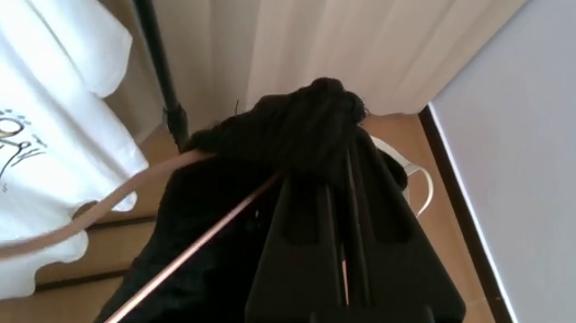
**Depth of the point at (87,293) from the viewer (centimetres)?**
115.1 cm, roughly.

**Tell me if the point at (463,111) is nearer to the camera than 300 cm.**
Yes

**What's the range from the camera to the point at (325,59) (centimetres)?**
About 113.7 cm from the camera.

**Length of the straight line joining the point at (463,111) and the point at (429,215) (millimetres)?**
Just about 443 mm.

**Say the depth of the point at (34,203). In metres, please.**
Estimated at 0.675 m.

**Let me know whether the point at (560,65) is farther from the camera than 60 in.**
No

